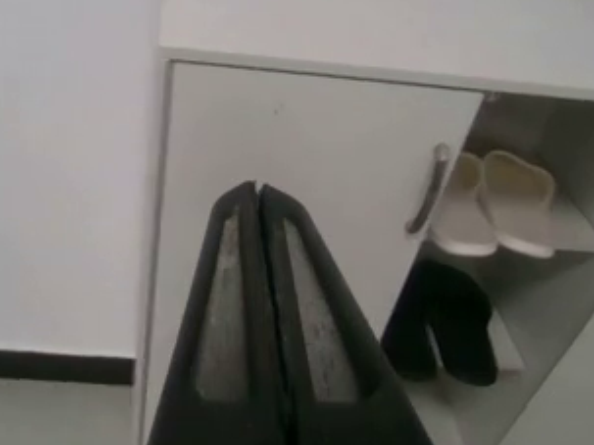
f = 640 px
Measured from the camera, the white slippers at (502, 200) is 62.1 cm away.
Between the point at (544, 442) and the point at (38, 383), the nearer to the camera turns out to be the point at (544, 442).
Taking depth into account, the white slippers at (502, 200) and the point at (38, 383) are 66.9 cm apart.
In camera coordinates, the point at (406, 263) has a depth of 51.9 cm.
The point at (438, 106) is at a depth of 42.9 cm.
The distance of the point at (77, 230) from the point at (398, 240) is about 41.2 cm.
The distance separating the point at (544, 442) and the point at (438, 106) is roughly 42.9 cm.
